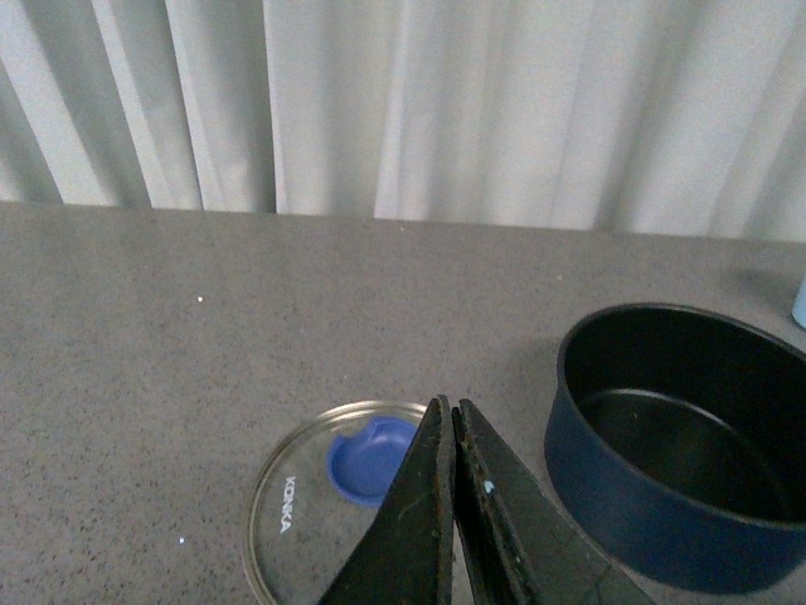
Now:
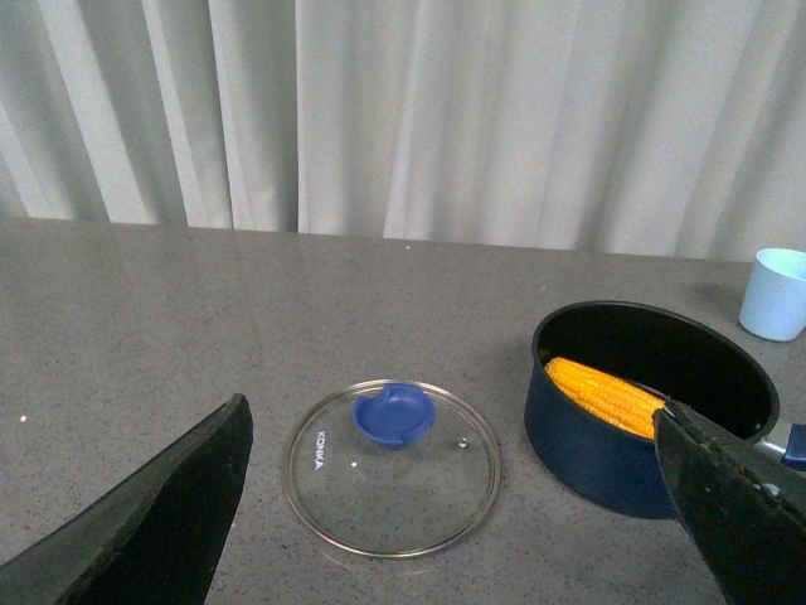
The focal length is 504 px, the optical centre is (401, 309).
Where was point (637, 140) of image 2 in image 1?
[671, 100]
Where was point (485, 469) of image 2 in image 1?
hidden
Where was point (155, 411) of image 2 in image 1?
[90, 446]
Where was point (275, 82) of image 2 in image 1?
[240, 35]
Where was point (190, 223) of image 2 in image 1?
[154, 204]
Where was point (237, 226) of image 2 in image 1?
[207, 206]
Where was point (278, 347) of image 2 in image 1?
[246, 357]
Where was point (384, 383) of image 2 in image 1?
[370, 408]
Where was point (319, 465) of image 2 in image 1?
[286, 526]
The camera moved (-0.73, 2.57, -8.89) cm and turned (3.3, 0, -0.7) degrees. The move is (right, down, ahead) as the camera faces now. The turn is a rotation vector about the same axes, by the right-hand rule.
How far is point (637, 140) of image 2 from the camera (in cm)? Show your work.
In image 1: (671, 100)
Lens distortion: small
Corrected for the turn = (671, 100) rotated by (-3.3, 0, 0.7) degrees = (667, 136)
Disparity in x = 667 − 637 = 30 px
Pixels from centre = 667 − 401 = 266 px
Depth = (focal length × move right − pixels from centre × move ahead) ÷ disparity = (504 × (-0.73) − 266 × (-8.89)) ÷ 30 = (-367.92 − (-2364.74)) ÷ 30 = 1996.82 ÷ 30 = 66.6 cm
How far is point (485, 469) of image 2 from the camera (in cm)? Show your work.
In image 1: hidden, so can't triangulate
Depth ≈ 38.6 cm
